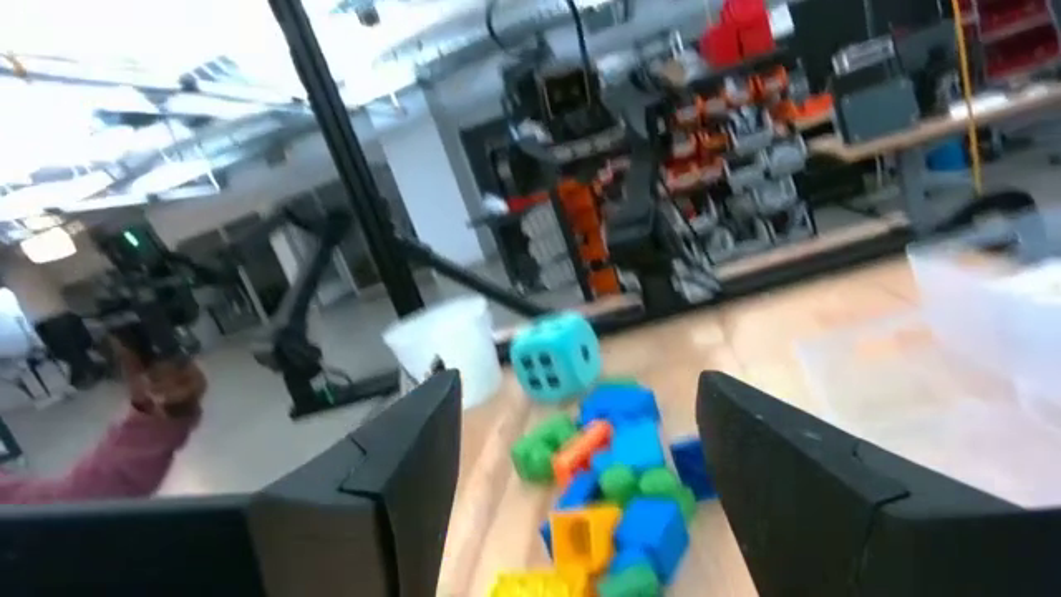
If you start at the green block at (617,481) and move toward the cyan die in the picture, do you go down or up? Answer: Up
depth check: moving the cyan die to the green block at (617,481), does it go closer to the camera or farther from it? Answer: Closer
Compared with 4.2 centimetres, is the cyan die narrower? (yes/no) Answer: No
